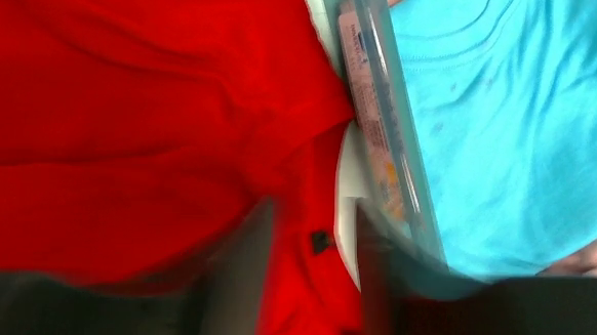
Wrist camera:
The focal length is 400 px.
The left-right offset of the cloth located at (527, 53) with respect to the end effector is 153 mm right.
From the viewpoint of this photo, the cloth located at (527, 53) is 297 mm away.
